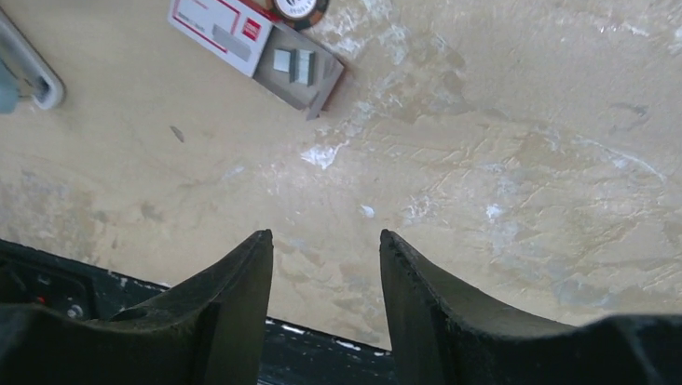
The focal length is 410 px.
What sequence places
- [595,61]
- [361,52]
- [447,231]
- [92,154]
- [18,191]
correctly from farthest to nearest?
[18,191], [92,154], [447,231], [361,52], [595,61]

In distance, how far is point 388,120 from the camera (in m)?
0.244

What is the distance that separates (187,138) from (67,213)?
164 mm

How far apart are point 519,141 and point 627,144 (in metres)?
0.051

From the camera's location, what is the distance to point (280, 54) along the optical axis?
240 mm

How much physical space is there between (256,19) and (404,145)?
113 mm

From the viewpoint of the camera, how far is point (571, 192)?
22.7 cm

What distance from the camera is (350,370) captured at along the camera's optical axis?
0.313 meters

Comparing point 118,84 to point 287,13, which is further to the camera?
point 118,84

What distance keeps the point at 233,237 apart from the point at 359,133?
13.2cm

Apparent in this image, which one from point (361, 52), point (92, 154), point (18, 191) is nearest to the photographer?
point (361, 52)

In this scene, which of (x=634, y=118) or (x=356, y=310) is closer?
(x=634, y=118)

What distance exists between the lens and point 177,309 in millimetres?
77

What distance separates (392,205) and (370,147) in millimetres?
40

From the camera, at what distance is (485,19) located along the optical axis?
0.692 feet

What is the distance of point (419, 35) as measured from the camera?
0.223 meters

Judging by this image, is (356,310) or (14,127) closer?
(356,310)

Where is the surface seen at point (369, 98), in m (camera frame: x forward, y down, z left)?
(0.243, -0.057, -0.017)

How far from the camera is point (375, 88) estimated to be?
0.786ft

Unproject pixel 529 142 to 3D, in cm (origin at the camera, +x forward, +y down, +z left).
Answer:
(22.5, -2.7, -10.4)

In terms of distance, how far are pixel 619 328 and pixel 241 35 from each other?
0.790ft

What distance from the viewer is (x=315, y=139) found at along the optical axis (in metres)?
0.262

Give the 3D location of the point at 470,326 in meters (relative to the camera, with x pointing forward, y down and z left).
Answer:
(0.064, 0.021, -0.020)
